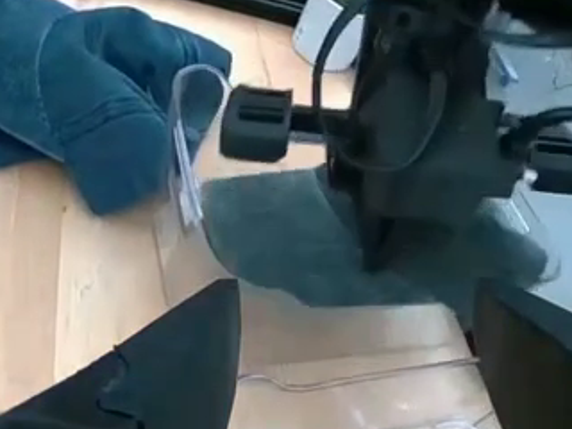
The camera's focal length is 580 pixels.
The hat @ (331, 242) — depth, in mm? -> About 341 mm.
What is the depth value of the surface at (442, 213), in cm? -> About 25.1 cm.
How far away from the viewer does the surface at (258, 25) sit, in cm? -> About 63.3 cm.
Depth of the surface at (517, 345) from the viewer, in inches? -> About 3.4 in.
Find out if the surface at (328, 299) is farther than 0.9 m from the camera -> No.
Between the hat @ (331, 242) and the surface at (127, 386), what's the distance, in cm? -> About 27.9 cm.
